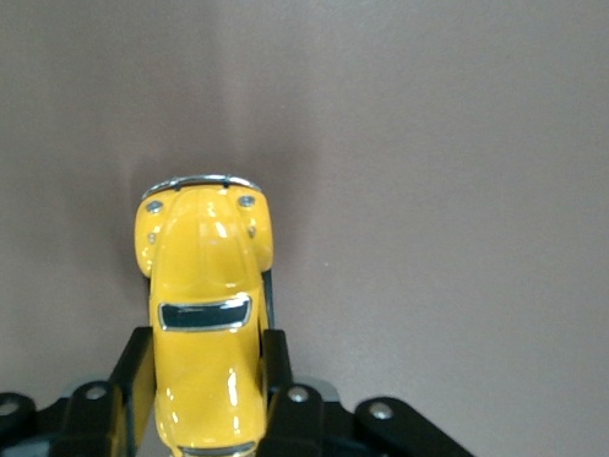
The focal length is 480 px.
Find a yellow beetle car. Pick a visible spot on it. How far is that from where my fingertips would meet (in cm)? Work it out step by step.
Where the fingertips would meet: at (212, 357), depth ≈ 16.4 cm
Yellow beetle car: at (204, 234), depth ≈ 14.4 cm
Forward = object depth − fingertip depth = 14.4 − 16.4 = -2.0 cm
Right of the fingertips ≈ -0.1 cm
Down from the fingertips ≈ -4.5 cm
Total distance = √(forward² + right² + down²) = √((-2.0)² + (-0.1)² + (-4.5)²) = 4.9 cm
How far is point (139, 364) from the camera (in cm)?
13.5
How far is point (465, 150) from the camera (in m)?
0.170
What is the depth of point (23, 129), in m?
0.167
